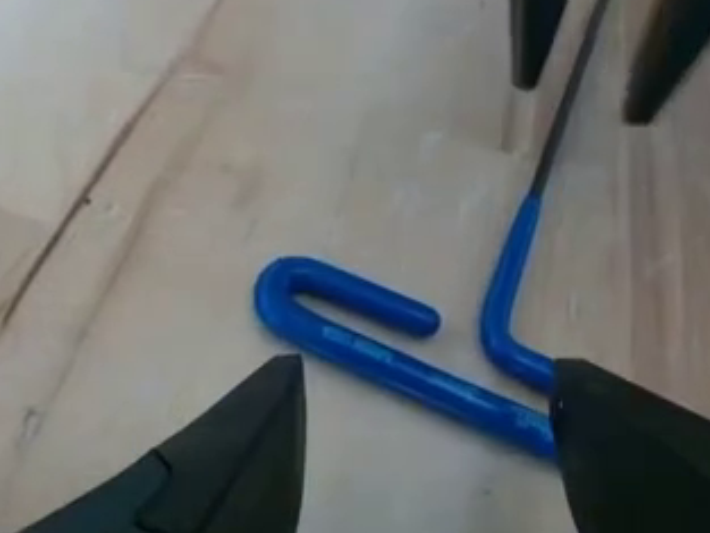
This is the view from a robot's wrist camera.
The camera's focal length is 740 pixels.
### whats closer to the camera the spot at pixel (193, 116) or the spot at pixel (491, 398)
The spot at pixel (491, 398).

### Is the spot at pixel (602, 141) nearer to the point the photo was taken from than the spot at pixel (543, 352)?
Nope.

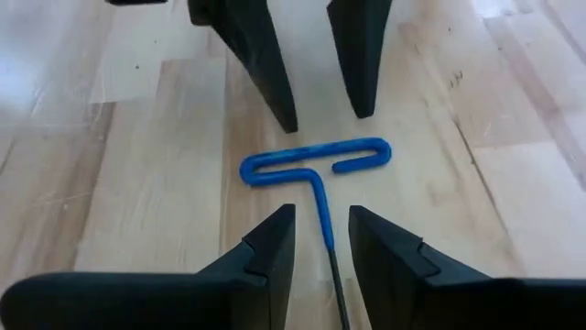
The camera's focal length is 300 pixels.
### whats closer to the camera the spot at pixel (302, 101) or the spot at pixel (254, 254)
The spot at pixel (254, 254).

### Is the spot at pixel (487, 178) nearer to the point the photo was taken from than the spot at pixel (105, 62)?
Yep.

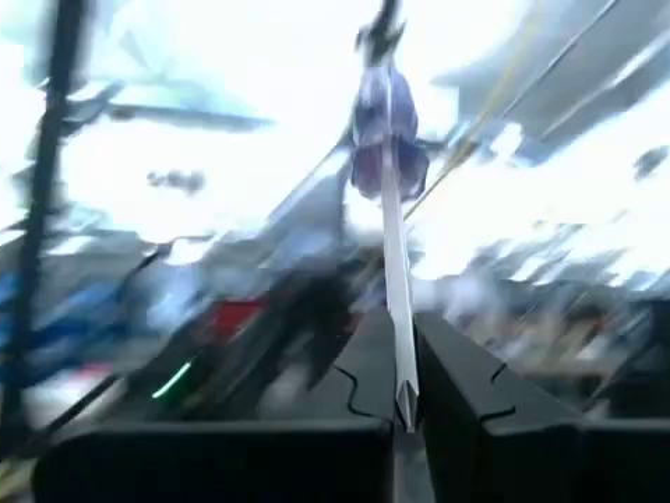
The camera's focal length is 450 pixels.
### whats closer to the camera the spot at pixel (505, 238) or the spot at pixel (10, 141)
The spot at pixel (10, 141).

### Is the spot at pixel (28, 404) nearer to the point the photo was taken from than the spot at pixel (635, 185)?
Yep.

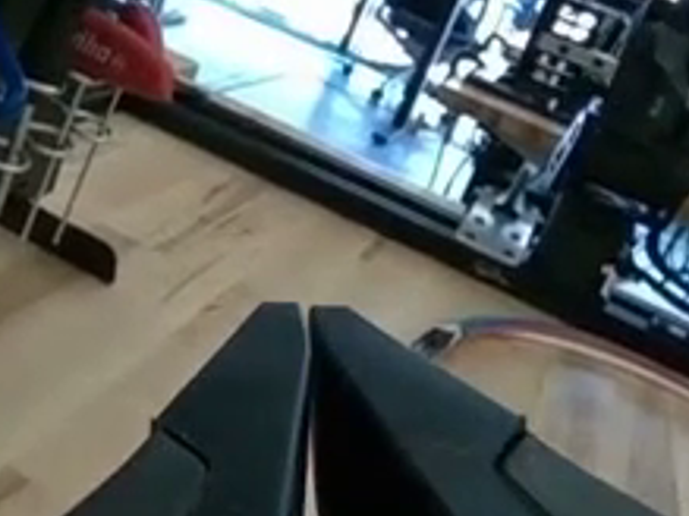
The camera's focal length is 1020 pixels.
### whats closer to the camera the spot at pixel (347, 442) or the spot at pixel (611, 454)
The spot at pixel (347, 442).

### Is the spot at pixel (281, 193) nearer to the point the photo was taken from than the spot at pixel (152, 269)?
Nope.

